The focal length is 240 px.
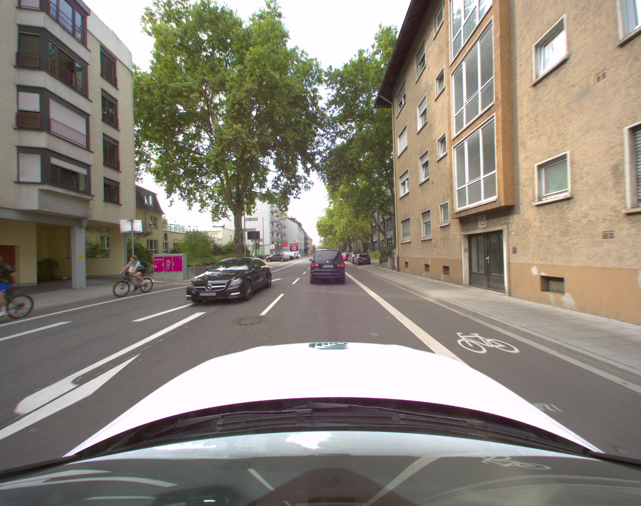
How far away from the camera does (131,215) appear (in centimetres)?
1631

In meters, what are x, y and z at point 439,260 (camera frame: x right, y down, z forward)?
(5.26, 0.39, 11.03)

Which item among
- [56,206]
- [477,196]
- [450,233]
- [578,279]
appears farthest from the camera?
[56,206]

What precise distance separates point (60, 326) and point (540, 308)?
432 inches

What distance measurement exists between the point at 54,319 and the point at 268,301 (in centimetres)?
562

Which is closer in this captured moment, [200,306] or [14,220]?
[200,306]

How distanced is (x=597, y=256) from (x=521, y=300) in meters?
1.92

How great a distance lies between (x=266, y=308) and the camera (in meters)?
6.51

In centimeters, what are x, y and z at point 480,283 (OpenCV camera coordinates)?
(546, 109, 843)

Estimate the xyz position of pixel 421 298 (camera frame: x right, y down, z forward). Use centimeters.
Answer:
(311, 148, 769)

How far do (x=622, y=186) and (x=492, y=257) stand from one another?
12.6ft

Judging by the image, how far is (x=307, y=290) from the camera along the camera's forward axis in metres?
9.65

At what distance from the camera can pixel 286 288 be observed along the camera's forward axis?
10388 millimetres

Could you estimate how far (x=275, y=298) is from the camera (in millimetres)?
8039

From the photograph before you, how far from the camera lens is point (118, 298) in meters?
9.59

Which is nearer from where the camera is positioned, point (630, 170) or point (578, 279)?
point (630, 170)

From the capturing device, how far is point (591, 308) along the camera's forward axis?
484 cm

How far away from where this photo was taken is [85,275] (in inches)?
518

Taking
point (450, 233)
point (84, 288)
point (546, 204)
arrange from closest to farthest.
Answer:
1. point (546, 204)
2. point (450, 233)
3. point (84, 288)

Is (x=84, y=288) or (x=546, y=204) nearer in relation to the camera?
(x=546, y=204)

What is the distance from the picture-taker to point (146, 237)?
31.8 m

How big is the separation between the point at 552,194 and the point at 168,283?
1814 cm

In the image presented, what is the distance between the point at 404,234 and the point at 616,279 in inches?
456
